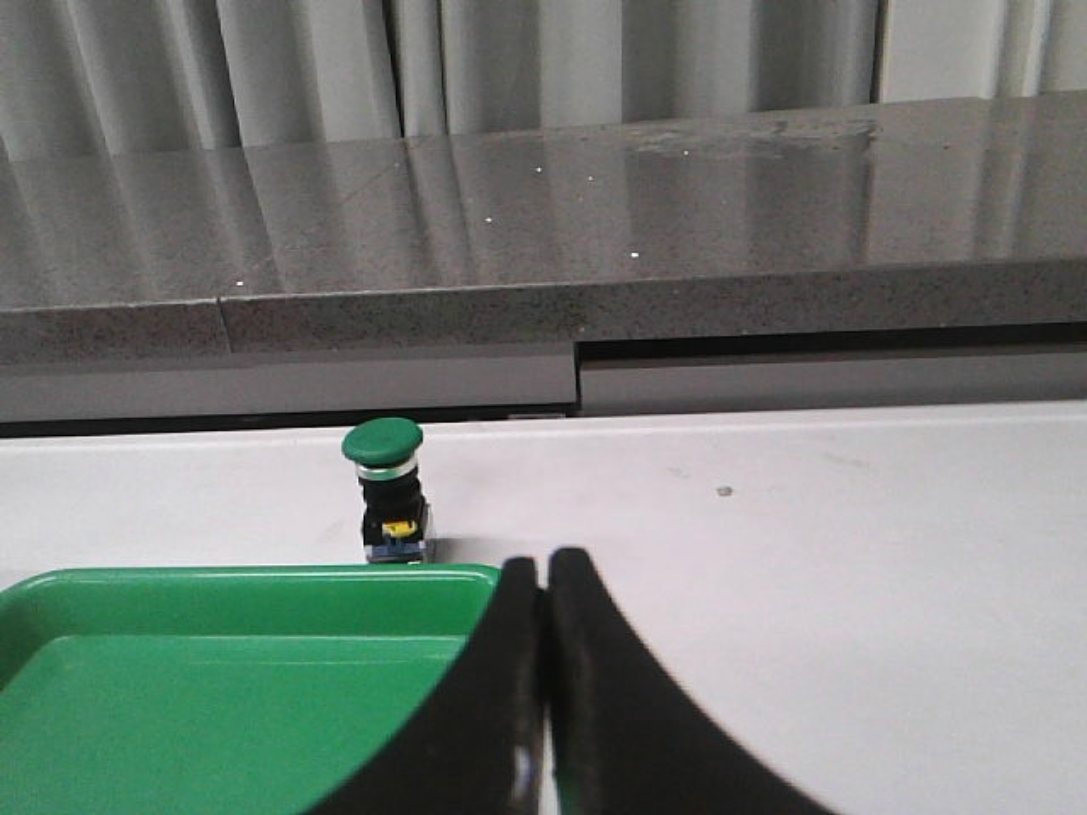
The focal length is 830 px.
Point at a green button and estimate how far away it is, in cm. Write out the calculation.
Position in the image: (382, 442)
Endpoints: (343, 442), (420, 442)
Apparent size = 420 - 343 = 77 px
True size ≈ 3.6 cm
Depth = focal length * true size / apparent size = 830 * 3.6 / 77 = 38.8 cm
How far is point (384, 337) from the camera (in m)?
0.535
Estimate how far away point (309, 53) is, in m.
1.119
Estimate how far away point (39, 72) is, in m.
1.146
